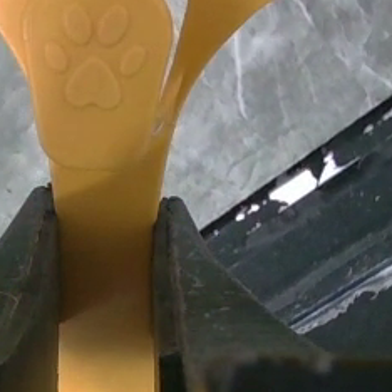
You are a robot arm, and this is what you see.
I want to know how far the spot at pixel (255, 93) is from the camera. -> It's 27.0 cm away.
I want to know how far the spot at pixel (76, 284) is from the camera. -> It's 13.0 cm away.
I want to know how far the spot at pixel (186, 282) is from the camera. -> It's 9.7 cm away.
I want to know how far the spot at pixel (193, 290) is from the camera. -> It's 9.5 cm away.
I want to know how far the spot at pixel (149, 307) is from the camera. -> It's 13.5 cm away.
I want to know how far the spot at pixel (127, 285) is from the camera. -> It's 13.2 cm away.
